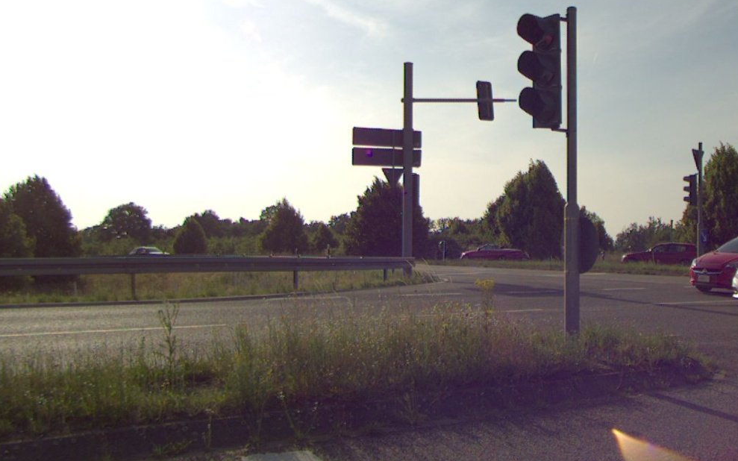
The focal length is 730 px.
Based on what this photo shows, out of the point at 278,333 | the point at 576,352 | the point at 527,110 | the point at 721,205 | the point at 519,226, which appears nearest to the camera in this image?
the point at 278,333

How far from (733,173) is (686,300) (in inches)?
1366

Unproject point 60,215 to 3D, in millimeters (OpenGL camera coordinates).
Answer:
(-22957, 1129, -57825)

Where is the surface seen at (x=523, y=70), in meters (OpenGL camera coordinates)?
(1.64, 1.63, -7.63)

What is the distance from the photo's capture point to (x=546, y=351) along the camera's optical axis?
683 centimetres

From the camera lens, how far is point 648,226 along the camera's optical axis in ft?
228

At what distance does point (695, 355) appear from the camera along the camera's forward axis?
7758mm

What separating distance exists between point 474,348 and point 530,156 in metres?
51.8

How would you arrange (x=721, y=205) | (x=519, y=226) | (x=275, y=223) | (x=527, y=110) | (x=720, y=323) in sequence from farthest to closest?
(x=275, y=223), (x=519, y=226), (x=721, y=205), (x=720, y=323), (x=527, y=110)

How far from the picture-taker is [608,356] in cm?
713

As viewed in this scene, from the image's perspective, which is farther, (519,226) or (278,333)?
(519,226)

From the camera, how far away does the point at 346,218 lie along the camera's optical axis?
67.1m

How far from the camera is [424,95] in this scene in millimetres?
26199

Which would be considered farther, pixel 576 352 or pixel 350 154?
pixel 350 154

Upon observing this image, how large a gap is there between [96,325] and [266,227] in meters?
67.2

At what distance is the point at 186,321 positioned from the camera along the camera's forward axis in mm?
10886

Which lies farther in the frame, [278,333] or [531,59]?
[531,59]

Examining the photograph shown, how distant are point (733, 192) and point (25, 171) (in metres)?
50.4

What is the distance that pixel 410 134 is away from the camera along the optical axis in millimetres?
26320

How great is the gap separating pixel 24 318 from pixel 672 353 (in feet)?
29.0

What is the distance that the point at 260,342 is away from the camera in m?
6.55

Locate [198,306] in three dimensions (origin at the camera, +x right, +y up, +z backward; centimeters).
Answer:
(-282, -123, -1273)

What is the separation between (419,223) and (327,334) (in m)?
60.6
